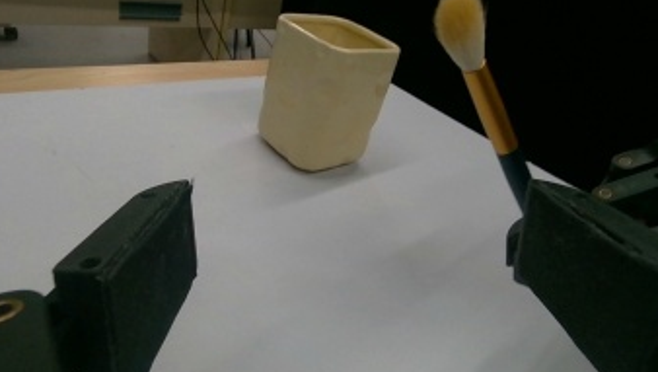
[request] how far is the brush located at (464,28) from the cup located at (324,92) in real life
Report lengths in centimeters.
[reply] 20.9
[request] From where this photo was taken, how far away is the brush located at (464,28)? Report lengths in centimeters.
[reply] 10.6
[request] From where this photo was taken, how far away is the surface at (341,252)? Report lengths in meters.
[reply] 0.286
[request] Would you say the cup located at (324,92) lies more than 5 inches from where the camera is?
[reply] yes
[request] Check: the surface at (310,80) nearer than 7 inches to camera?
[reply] no
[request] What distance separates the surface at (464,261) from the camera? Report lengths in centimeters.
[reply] 31.3
